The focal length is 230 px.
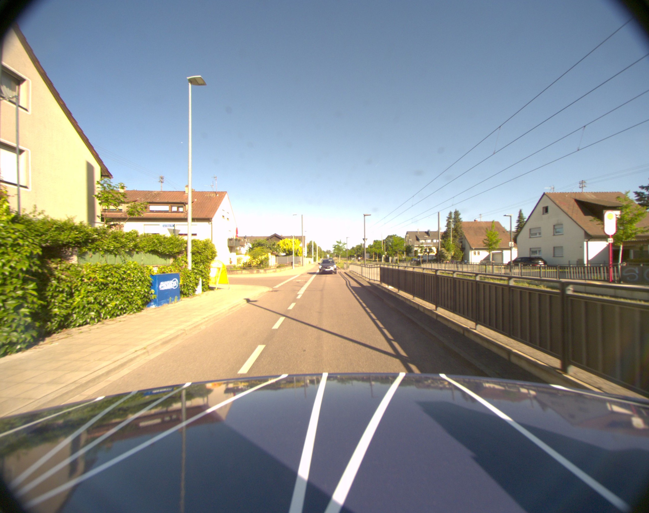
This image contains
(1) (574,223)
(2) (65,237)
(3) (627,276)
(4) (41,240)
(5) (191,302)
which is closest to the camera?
(4) (41,240)

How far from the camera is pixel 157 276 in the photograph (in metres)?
7.50

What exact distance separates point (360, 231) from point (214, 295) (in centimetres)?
4048

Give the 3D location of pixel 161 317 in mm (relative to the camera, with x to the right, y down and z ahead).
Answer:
(-4582, 1632, 6368)

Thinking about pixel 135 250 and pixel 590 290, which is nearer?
pixel 135 250

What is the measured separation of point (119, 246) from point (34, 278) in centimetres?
218

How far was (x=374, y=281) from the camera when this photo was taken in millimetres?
13472

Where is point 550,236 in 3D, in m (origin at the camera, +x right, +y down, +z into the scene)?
(28.43, -2.80, 28.80)

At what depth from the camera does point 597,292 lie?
9368mm

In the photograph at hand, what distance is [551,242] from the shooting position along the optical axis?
28790 mm

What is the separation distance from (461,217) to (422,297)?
4875 cm

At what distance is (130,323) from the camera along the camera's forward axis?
5803 mm

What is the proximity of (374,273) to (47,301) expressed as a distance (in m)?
11.2

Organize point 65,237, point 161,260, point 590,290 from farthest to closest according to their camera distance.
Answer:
point 590,290, point 161,260, point 65,237

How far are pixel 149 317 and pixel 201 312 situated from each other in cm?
129

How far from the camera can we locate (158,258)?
7485 mm

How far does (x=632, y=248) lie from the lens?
24.8 meters

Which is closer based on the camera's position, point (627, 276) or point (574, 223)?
point (627, 276)

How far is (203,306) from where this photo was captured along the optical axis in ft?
25.7

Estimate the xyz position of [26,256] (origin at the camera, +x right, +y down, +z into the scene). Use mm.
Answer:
(-4878, -39, 3713)

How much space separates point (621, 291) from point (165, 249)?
54.5ft

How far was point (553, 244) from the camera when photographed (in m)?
28.5

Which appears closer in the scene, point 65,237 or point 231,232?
point 65,237
